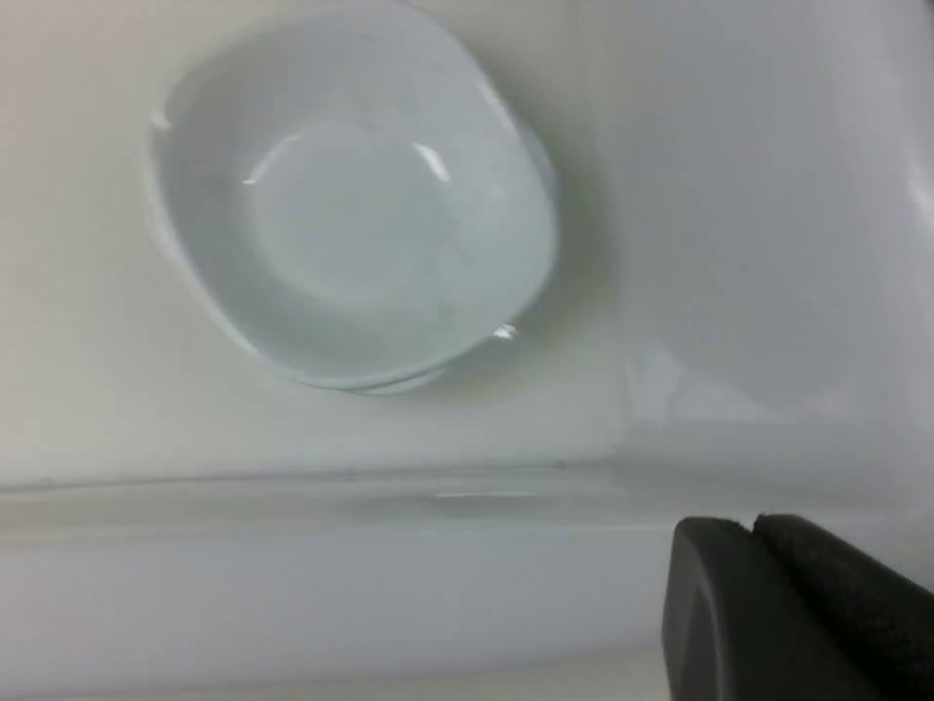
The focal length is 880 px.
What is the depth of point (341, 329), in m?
0.29
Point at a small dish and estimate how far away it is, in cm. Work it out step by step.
Location: (356, 217)
Endpoints: (240, 40), (464, 352)
Size in pixels = sqrt((464 - 240)^2 + (352 - 40)^2) = 384 px
True size ≈ 12.4 cm
Depth = focal length * true size / size in pixels = 880 * 12.4 / 384 = 28.4 cm
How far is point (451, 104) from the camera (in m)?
0.30
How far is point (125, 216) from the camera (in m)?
0.31
